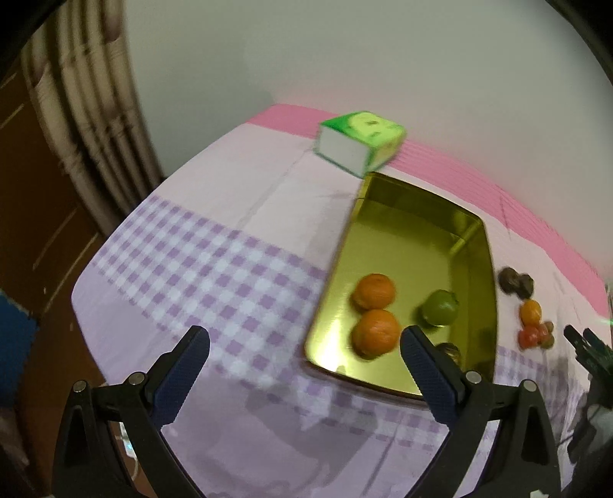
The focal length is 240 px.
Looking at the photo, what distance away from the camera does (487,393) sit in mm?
51

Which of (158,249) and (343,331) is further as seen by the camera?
(158,249)

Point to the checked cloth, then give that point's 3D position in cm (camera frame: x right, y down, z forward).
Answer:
(215,276), at (-9.2, 1.6, 23.0)

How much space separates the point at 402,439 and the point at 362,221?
0.810 ft

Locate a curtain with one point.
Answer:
(89, 115)

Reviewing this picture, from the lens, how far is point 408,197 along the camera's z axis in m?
0.279

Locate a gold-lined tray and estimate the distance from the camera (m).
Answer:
(387, 214), 0.296 m

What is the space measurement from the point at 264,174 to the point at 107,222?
0.928 meters

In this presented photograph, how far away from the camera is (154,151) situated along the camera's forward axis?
2.767ft

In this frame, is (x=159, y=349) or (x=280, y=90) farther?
(x=280, y=90)

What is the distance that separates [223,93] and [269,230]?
544 mm

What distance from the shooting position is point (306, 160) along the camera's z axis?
0.352 meters

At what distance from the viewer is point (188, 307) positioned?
0.690 ft

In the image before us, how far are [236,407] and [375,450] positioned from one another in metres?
0.127

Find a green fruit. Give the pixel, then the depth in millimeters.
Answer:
(440, 313), 198 millimeters

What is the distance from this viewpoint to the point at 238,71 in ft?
1.474

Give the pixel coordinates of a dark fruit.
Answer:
(449,349)

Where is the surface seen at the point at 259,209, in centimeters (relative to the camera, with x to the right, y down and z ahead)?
(-5.6, -6.4, 28.4)

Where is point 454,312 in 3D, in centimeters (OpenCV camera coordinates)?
(14.8, 5.1, 19.6)

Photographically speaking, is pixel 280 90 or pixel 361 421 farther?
pixel 280 90

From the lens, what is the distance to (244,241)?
0.837ft

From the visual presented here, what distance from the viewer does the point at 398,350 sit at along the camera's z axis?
0.663 ft
